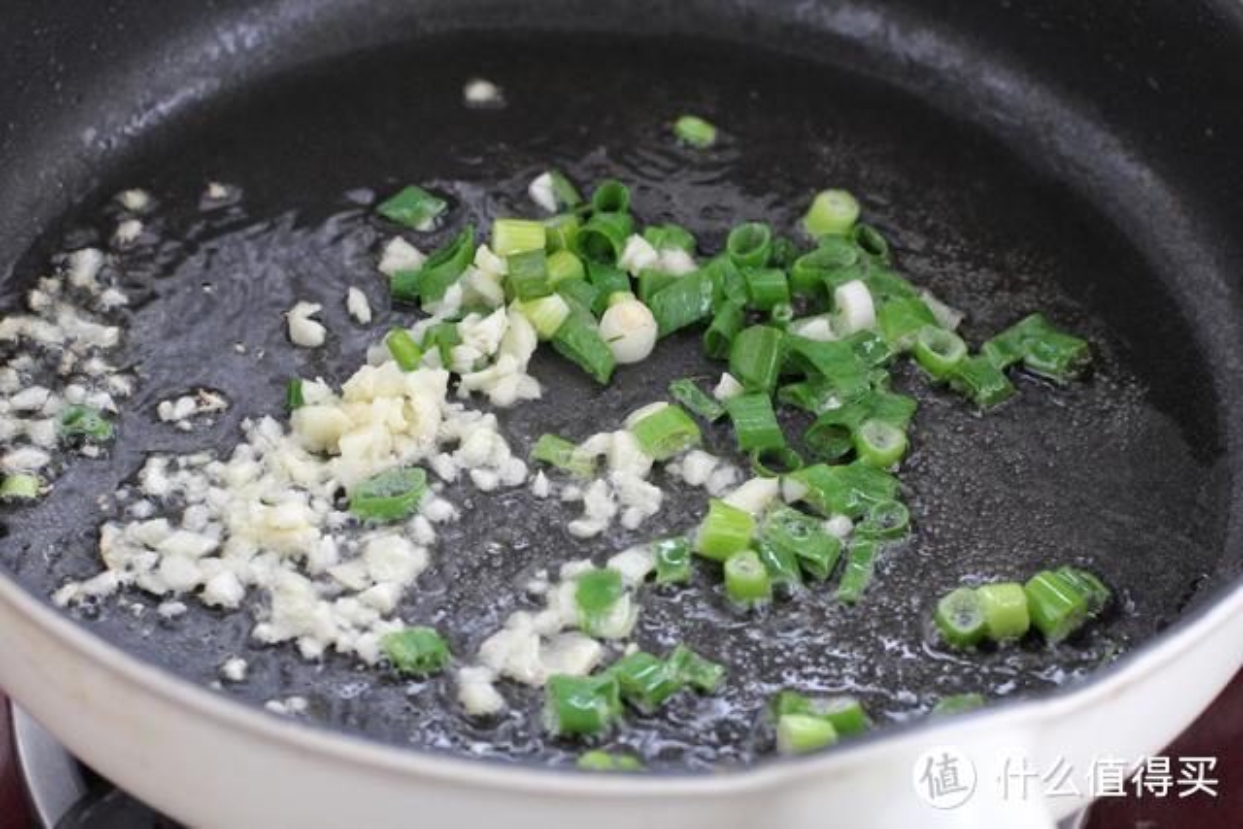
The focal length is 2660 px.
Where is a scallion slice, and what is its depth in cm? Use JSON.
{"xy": [436, 270], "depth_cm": 52.1}
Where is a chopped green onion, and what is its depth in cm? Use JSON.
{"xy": [845, 488], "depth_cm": 48.6}
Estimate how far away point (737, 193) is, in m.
0.56
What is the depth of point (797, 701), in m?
0.45
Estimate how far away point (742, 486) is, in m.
0.49
